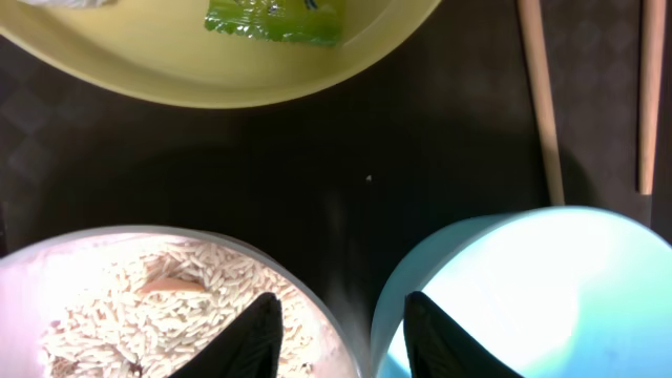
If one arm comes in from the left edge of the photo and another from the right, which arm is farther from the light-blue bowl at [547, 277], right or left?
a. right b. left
b
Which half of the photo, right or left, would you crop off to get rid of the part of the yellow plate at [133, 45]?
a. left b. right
a
